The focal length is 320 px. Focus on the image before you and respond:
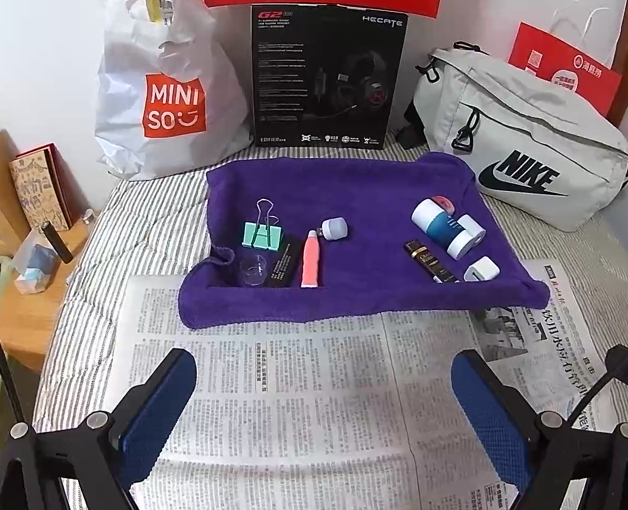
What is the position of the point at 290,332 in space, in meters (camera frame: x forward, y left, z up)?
(0.293, 0.023, -0.073)

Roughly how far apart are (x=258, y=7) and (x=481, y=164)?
1.237 ft

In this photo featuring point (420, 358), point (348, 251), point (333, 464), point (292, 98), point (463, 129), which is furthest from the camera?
point (292, 98)

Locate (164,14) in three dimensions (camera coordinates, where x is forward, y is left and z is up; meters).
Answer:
(0.233, 0.156, 0.248)

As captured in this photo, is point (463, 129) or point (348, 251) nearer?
point (348, 251)

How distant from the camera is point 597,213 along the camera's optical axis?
457 millimetres

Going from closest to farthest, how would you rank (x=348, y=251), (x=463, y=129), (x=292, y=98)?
(x=348, y=251), (x=463, y=129), (x=292, y=98)

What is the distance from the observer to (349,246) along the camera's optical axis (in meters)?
0.357

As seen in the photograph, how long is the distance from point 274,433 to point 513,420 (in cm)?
21.1

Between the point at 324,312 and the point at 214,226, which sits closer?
the point at 324,312

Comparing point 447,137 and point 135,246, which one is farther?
point 447,137

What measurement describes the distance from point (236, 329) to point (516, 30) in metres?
0.665

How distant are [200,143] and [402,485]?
0.452 meters

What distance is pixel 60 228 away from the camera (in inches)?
23.70

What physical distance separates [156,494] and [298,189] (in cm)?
37.8

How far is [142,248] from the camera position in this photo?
35.3cm

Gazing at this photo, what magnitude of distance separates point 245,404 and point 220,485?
7.5 cm

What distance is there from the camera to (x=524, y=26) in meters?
0.369

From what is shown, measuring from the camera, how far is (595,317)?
0.302 m

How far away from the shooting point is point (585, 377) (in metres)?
0.244

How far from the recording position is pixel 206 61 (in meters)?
0.305

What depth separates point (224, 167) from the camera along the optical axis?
1.294 ft

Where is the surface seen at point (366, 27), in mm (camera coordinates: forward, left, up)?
(344, -67, 305)
